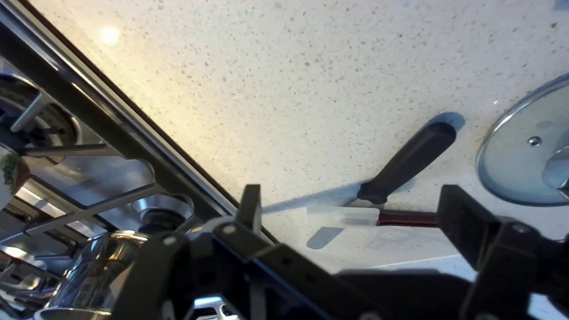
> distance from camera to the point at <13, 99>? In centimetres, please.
33.6 centimetres
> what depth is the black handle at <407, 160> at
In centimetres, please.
32.0 centimetres
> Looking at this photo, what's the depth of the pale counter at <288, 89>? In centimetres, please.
29.8 centimetres
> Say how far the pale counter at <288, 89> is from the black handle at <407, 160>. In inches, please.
5.3 inches
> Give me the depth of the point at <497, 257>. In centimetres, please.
9.2 centimetres
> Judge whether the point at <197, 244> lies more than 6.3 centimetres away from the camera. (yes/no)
Yes
